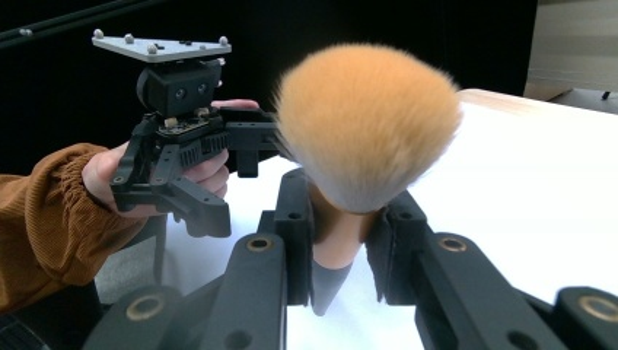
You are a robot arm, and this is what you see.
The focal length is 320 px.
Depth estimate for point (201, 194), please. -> 162 millimeters
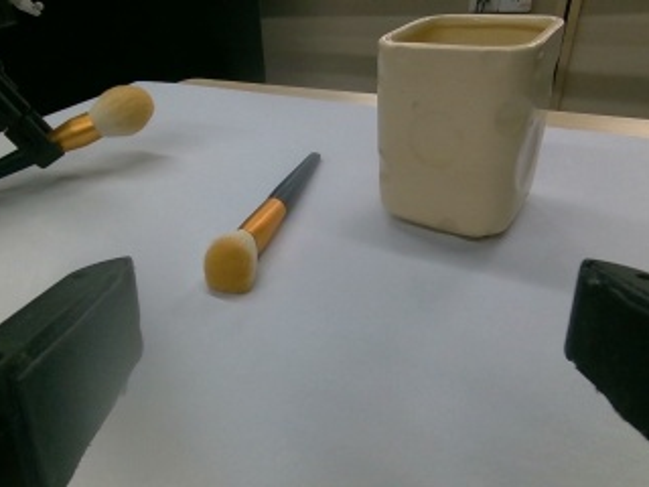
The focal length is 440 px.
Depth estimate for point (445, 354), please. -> 196 millimeters
